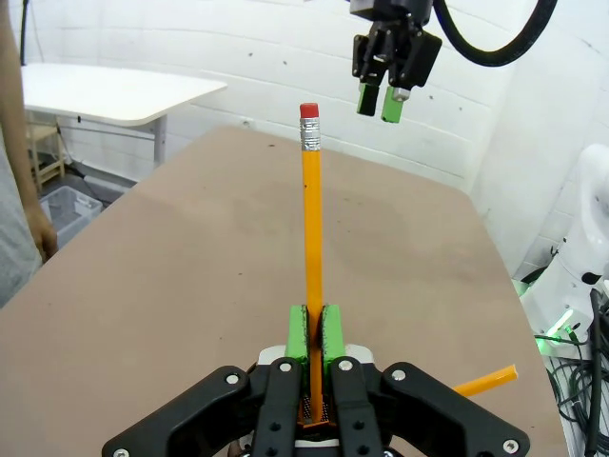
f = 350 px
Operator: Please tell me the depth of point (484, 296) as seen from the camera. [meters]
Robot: Its depth is about 0.425 m.
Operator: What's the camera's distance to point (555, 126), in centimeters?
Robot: 126.8 cm or so.
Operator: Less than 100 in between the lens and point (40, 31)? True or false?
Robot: True.
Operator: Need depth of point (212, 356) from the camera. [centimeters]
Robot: Estimated at 27.8 cm.
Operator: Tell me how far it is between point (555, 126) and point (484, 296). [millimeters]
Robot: Somewhere around 1395 mm.
